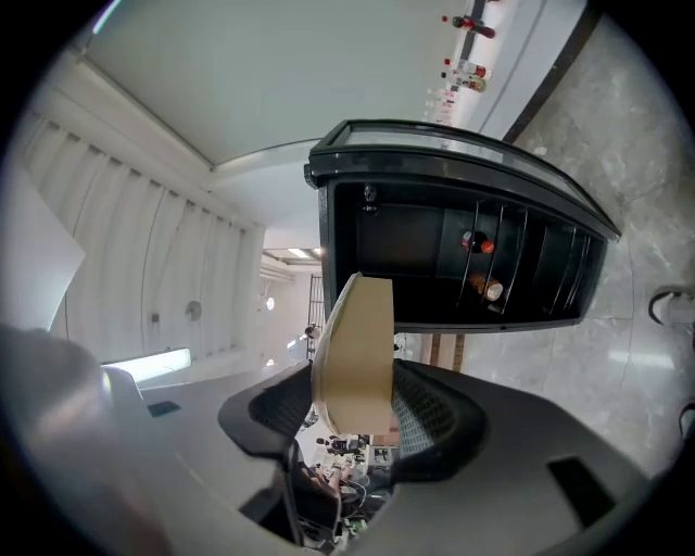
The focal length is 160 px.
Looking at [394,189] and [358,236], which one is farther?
[358,236]

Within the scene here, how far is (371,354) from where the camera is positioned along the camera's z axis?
10.0cm

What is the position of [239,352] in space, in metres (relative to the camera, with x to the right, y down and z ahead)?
(-1.761, 1.176, 2.223)

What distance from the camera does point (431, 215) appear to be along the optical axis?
606mm

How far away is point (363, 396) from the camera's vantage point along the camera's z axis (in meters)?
0.090

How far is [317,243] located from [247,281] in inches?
65.69

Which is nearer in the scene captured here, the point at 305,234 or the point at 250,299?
the point at 250,299

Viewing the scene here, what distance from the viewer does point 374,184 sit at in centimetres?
33.2

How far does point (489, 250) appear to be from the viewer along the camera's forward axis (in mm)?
393

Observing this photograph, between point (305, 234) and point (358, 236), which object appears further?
point (305, 234)

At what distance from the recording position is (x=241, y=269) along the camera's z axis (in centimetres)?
251.7

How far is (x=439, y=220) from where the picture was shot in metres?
0.607

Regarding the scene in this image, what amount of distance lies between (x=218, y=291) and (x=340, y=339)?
281.4 cm

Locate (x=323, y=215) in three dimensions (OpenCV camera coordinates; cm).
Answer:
(-6.1, -14.9, 36.7)

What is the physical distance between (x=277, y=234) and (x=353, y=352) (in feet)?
11.063

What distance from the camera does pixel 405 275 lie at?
72.7 cm

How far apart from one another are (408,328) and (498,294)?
1.150 ft

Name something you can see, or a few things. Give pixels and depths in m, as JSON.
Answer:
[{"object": "container", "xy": [355, 349], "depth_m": 0.100}]
